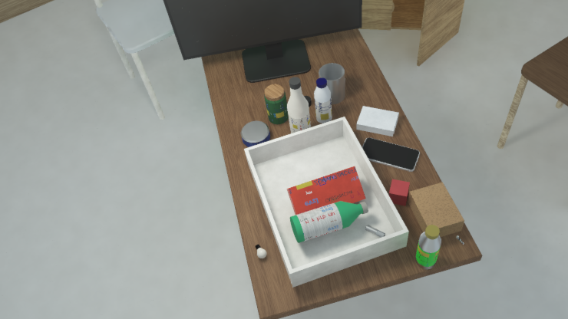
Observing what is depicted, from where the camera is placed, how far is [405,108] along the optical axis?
245.6cm

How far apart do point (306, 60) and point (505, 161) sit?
106.2 cm

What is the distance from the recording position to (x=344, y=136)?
1.507 metres

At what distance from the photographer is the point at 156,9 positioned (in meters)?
2.374

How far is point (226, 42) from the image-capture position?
1.651 m

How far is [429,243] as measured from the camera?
45.40 inches

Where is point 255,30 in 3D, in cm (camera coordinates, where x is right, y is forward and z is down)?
(-9.1, 163.0, -40.9)

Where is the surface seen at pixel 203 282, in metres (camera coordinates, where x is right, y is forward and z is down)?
(-0.312, 2.023, 0.480)

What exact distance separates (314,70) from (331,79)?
0.108m

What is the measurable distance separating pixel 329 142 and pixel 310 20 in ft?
1.357

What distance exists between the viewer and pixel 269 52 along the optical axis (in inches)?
67.78

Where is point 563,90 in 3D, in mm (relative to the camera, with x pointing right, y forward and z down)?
(994, 1817, -244)

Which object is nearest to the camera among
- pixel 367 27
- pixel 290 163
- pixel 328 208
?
pixel 328 208

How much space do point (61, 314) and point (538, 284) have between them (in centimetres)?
179.6

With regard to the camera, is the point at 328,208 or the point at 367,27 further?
the point at 367,27

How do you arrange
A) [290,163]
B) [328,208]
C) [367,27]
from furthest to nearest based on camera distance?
[367,27], [290,163], [328,208]

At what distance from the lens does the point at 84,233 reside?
222.1 centimetres

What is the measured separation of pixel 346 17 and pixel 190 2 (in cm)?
49.1

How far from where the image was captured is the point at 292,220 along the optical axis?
127.3 centimetres

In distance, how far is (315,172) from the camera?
144.7 cm

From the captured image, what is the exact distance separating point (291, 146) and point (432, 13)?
4.328 ft

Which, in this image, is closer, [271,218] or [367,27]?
[271,218]
